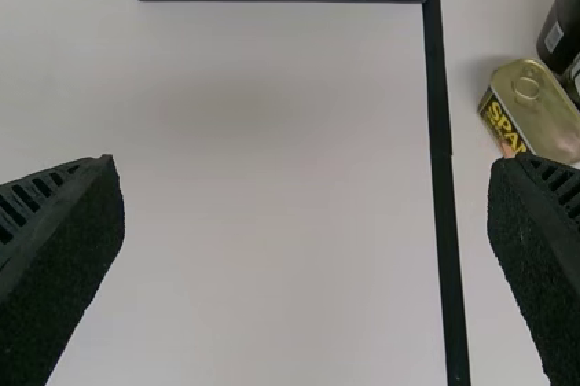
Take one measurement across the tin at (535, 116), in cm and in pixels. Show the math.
True size ≈ 6.7 cm
Edges: (499, 142), (567, 95)
Apparent size = sqrt((567 - 499)^2 + (142 - 95)^2) = 83 px
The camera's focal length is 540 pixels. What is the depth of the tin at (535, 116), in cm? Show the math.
Distance from the camera = focal length * true size / apparent size = 540 * 6.7 / 83 = 43.6 cm
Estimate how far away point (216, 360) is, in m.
0.392
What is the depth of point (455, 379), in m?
0.395
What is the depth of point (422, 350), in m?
0.402
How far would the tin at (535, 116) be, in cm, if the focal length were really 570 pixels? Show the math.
Distance from the camera = focal length * true size / apparent size = 570 * 6.7 / 83 = 46.0 cm
